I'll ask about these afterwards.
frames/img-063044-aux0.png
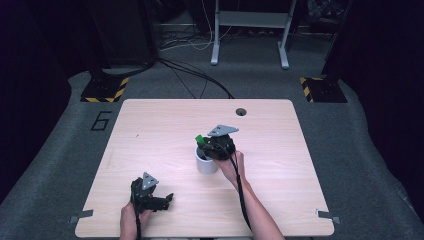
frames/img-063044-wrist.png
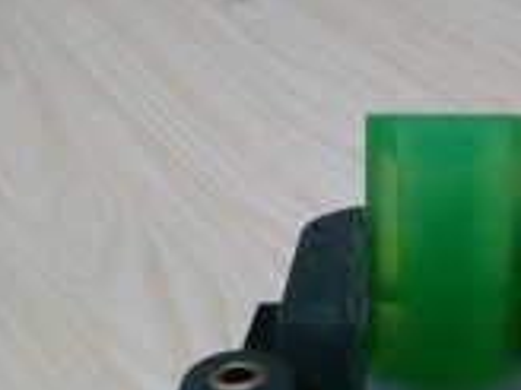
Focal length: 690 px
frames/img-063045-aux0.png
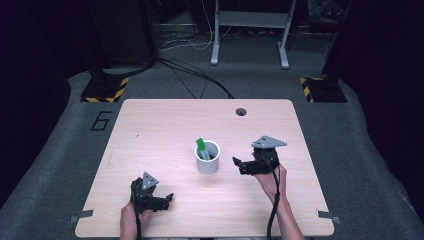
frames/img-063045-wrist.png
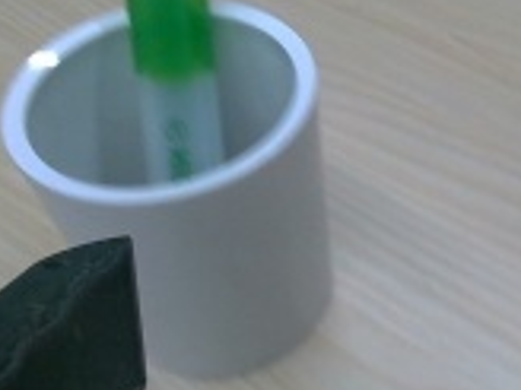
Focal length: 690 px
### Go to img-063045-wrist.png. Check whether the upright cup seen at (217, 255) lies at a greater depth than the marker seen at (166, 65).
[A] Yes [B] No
B

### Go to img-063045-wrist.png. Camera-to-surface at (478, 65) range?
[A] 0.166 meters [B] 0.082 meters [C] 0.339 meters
C

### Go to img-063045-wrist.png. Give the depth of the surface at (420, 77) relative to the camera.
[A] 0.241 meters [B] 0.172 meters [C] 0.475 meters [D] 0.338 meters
D

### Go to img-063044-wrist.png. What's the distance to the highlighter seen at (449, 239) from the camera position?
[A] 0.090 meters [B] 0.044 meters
A

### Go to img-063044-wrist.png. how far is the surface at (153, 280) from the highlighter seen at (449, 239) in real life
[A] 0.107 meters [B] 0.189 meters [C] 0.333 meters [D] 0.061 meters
B

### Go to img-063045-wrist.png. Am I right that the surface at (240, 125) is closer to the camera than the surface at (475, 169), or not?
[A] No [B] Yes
B

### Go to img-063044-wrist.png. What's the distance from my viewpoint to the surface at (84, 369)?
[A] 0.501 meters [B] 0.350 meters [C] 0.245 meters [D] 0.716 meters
C

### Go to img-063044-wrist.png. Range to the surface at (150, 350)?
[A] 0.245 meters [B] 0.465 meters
A

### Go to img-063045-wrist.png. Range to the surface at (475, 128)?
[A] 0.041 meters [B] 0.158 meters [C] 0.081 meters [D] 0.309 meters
D

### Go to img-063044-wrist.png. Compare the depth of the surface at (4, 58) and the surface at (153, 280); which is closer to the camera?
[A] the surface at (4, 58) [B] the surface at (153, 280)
B

